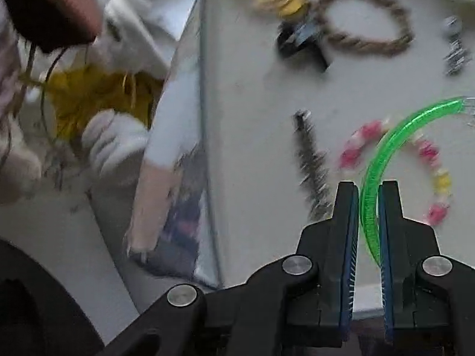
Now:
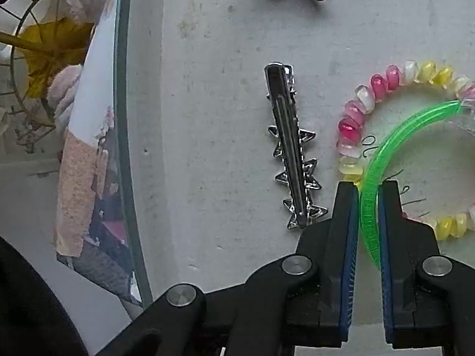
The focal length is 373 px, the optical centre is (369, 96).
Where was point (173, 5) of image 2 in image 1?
[227, 74]
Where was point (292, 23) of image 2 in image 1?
[307, 86]
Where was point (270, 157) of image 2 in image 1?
[296, 171]
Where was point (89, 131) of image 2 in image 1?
[165, 159]
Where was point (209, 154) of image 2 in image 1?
[256, 171]
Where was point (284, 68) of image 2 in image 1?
[304, 113]
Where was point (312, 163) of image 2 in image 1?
[323, 178]
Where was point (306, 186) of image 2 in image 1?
[320, 188]
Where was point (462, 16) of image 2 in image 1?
[418, 74]
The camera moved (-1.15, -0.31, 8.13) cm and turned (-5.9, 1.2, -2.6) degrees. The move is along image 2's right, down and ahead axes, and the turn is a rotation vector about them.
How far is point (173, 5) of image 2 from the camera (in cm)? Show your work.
In image 1: (227, 74)
Lens distortion: too large to triangulate
Depth by eye ≈ 13.6 cm
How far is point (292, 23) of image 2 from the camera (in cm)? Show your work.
In image 1: (307, 86)
Lens distortion: small
Corrected for the turn = (307, 86) rotated by (5.9, -1.2, 2.6) degrees = (300, 44)
Disparity in y = 44 - 23 = 21 px
Pixels from centre = 44 - 96 = -52 px
Depth = (focal length × move down - pixels from centre × move ahead) / disparity = (373 × (-0.31) - (-52) × 8.13) / 21 = (-115.63 - (-422.76)) / 21 = 307.13 / 21 = 14.6 cm
